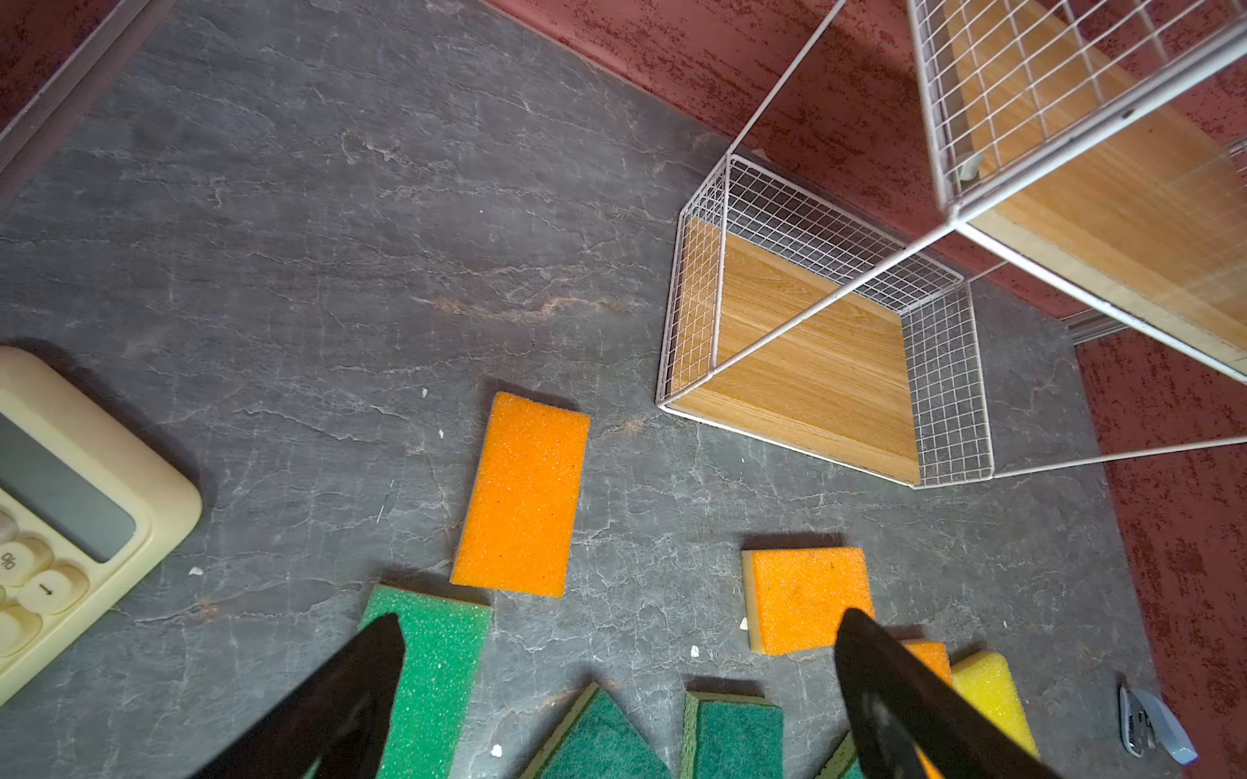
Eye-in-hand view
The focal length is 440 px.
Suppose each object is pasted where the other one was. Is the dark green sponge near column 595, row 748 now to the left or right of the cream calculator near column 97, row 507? left
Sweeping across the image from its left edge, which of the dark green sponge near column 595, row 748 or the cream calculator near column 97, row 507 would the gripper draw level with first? the cream calculator
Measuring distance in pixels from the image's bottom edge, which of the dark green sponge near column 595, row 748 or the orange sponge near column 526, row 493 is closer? the dark green sponge
